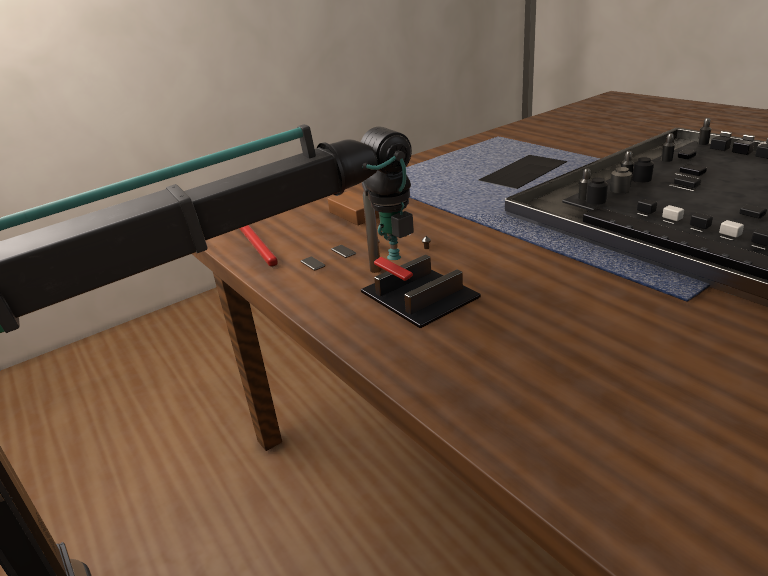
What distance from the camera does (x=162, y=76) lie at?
7.592ft

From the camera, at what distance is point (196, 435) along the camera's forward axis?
6.247ft

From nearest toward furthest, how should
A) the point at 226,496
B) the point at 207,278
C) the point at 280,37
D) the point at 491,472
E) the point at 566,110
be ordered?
the point at 491,472
the point at 226,496
the point at 566,110
the point at 280,37
the point at 207,278

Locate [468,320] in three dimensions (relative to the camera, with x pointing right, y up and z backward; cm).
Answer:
(14.7, -5.7, -101.2)

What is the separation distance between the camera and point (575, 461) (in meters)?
0.720

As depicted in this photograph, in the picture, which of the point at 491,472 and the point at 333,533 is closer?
the point at 491,472

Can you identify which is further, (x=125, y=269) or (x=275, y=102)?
(x=275, y=102)

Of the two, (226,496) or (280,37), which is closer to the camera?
(226,496)

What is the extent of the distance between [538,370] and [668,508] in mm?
272

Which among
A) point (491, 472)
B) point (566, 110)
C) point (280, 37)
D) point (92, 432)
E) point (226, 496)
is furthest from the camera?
point (280, 37)

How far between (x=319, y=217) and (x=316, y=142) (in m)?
1.474

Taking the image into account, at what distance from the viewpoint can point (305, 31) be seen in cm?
261.0

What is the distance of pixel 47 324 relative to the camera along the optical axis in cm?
238.0

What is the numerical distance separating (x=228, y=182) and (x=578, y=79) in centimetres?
295.3

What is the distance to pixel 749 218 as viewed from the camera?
3.860 ft

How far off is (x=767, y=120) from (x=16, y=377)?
2.849 m

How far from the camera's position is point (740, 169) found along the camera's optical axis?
55.58 inches

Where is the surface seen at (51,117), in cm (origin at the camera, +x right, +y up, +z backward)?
(-122.3, 62.7, -213.4)

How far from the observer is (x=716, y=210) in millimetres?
1223

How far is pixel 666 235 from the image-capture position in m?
1.102

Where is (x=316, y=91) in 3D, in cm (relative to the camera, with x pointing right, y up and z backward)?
(-32.0, 93.1, -274.7)

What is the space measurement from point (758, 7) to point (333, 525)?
8.742ft

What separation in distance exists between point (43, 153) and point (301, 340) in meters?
1.675
